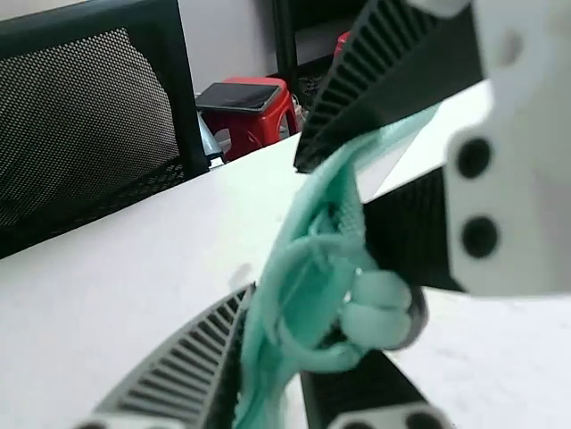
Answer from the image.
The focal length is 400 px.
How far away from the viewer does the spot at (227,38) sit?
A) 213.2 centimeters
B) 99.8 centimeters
A
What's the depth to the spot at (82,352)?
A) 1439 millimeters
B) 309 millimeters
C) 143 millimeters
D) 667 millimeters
B
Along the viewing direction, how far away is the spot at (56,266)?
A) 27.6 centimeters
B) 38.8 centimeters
B
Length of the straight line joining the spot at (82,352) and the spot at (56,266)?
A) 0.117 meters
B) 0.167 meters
A
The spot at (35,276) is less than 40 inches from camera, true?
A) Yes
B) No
A
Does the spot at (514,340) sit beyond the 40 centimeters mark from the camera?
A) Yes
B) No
B
